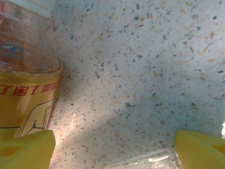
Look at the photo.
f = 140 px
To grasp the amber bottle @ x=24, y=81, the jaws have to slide left.
